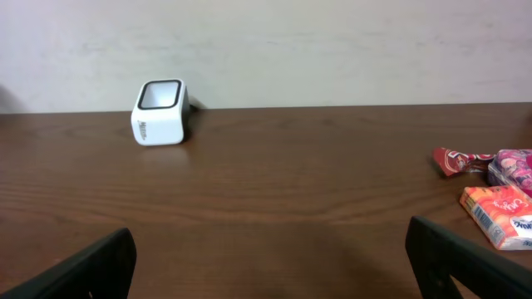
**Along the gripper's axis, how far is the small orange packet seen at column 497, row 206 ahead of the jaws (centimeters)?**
16.8 cm

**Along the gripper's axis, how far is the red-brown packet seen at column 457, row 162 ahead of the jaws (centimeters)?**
24.6 cm

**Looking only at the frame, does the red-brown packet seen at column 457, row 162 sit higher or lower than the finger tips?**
Higher

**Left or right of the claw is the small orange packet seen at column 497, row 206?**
Right

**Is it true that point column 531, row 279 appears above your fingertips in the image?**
No

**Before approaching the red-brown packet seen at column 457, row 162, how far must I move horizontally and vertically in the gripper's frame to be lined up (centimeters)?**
25.7 cm to the right, 9.3 cm down

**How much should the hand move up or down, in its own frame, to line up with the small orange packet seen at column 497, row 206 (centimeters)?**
10.7 cm down

